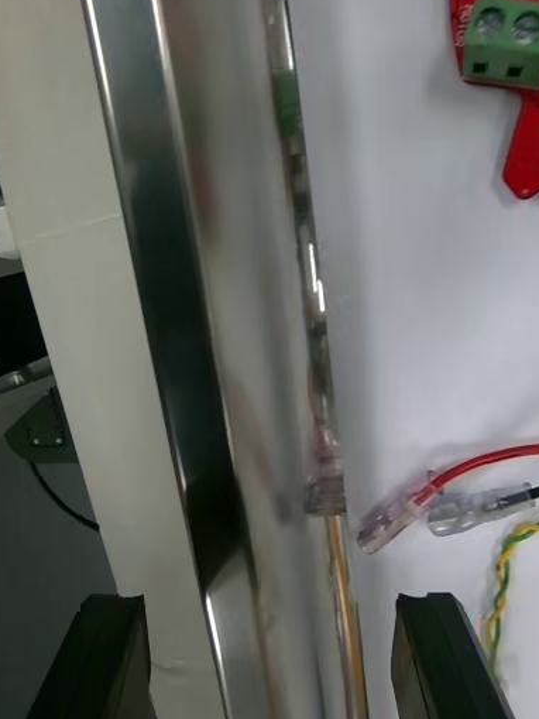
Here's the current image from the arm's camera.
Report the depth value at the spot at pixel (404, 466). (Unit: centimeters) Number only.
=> 12.2
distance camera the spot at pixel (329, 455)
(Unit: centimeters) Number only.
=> 12.2
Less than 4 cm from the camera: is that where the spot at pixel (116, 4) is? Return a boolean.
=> False
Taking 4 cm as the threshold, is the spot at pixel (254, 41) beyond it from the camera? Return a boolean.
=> True
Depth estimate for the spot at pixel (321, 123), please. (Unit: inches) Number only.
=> 4.0
